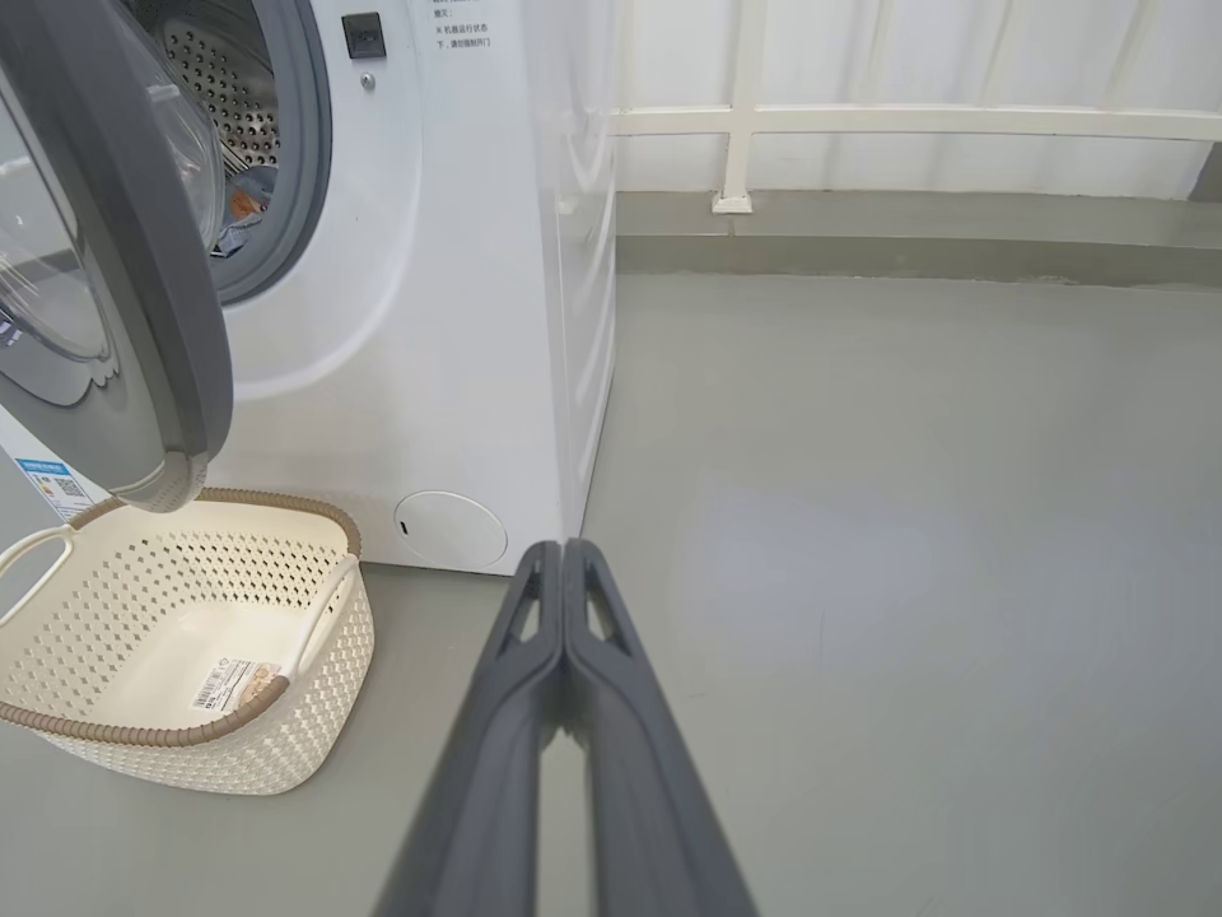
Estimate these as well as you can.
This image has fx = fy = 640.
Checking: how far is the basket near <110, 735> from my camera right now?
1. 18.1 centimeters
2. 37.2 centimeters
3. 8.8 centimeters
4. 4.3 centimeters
2.
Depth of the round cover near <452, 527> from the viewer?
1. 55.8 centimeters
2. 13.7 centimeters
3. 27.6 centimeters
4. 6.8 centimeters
1.
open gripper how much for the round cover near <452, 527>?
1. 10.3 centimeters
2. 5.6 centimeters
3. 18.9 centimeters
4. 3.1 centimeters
1.
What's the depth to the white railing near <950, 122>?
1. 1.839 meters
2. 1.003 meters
2.
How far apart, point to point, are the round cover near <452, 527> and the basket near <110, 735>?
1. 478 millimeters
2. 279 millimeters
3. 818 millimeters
2.
